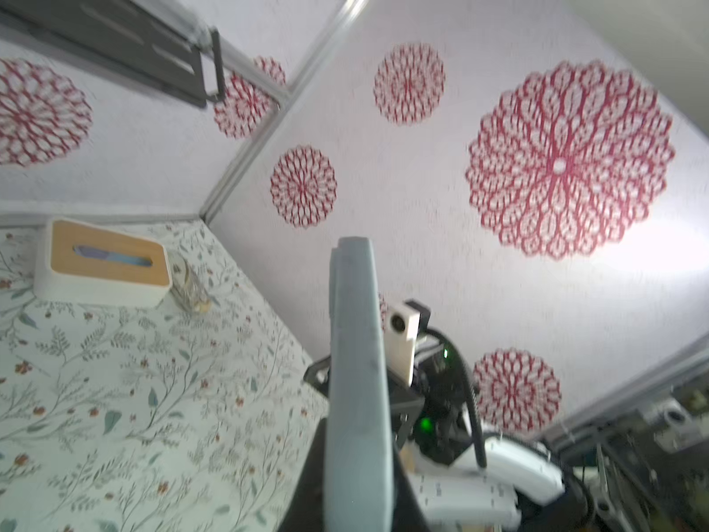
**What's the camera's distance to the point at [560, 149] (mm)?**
The camera is 650 millimetres from the point at [560, 149].

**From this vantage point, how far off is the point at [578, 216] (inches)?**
Close to 25.9 inches.

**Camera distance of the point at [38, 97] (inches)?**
Roughly 17.0 inches.

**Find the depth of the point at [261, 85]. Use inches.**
Roughly 26.8 inches.

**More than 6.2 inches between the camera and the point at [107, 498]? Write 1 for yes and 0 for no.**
1

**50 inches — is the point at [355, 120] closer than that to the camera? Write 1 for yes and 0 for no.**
1

